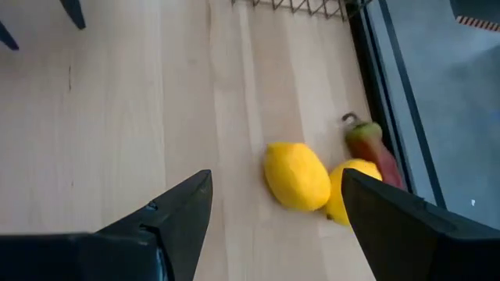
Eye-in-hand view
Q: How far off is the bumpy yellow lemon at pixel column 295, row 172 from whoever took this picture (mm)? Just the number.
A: 212
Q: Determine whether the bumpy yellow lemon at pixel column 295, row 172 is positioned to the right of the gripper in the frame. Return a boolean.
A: True
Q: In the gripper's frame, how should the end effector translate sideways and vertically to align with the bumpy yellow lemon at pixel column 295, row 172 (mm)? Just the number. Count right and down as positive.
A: 28, 44
